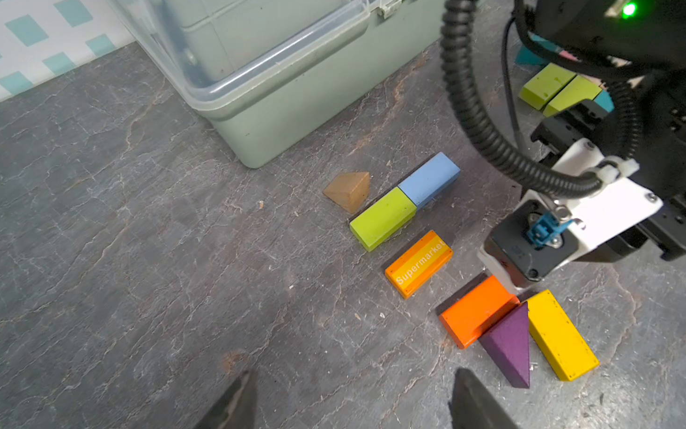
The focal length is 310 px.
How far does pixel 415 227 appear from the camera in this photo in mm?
305

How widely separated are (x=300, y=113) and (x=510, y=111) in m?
0.238

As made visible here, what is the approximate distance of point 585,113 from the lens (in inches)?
7.95

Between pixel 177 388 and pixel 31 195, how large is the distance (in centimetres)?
27.9

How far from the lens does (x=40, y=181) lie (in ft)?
1.207

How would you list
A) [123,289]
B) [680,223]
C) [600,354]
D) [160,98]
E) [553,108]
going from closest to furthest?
[680,223], [600,354], [123,289], [553,108], [160,98]

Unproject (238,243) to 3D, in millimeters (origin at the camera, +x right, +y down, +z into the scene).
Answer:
(-103, 27, 315)

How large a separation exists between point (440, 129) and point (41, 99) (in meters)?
0.517

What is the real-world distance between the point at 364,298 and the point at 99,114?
39.8cm

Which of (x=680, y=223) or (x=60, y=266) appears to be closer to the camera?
(x=680, y=223)

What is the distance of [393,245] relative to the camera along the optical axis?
300mm

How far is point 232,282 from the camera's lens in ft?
0.979

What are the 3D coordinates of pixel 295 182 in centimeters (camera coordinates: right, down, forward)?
(-5.0, -3.2, 33.9)

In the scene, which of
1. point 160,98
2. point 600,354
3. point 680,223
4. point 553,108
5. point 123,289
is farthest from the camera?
point 160,98

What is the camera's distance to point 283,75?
0.864ft

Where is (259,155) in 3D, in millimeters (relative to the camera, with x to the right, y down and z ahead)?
(-84, -56, 324)

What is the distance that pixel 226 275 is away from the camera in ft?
0.991

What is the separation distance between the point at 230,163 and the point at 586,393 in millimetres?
383

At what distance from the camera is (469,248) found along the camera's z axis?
29.1 centimetres

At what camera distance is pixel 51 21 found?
0.435 meters

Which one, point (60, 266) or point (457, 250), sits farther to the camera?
point (60, 266)

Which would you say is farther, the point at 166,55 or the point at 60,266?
the point at 60,266

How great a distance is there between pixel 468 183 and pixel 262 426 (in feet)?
0.907
